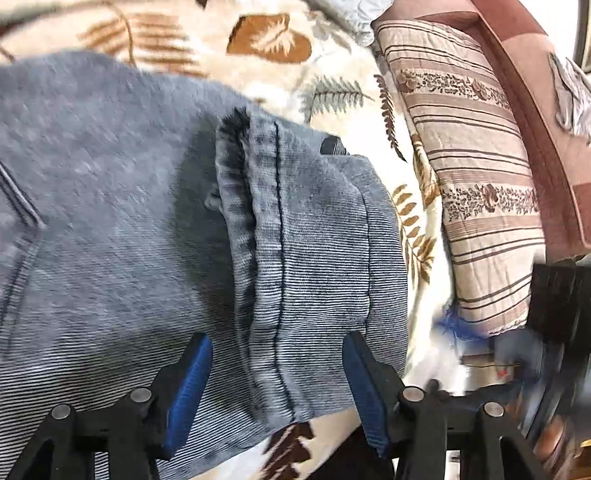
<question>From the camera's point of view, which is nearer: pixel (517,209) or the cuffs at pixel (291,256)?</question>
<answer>The cuffs at pixel (291,256), I think.</answer>
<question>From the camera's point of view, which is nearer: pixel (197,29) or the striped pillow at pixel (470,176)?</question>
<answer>Pixel (197,29), I think.</answer>
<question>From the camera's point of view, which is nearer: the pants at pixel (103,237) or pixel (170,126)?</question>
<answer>The pants at pixel (103,237), I think.</answer>
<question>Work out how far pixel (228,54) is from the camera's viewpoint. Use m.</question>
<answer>Estimated at 0.226 metres.</answer>
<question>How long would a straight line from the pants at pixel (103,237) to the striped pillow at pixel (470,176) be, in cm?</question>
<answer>Approximately 57.8 centimetres.</answer>
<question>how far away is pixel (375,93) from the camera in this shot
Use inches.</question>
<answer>About 18.3 inches from the camera.</answer>
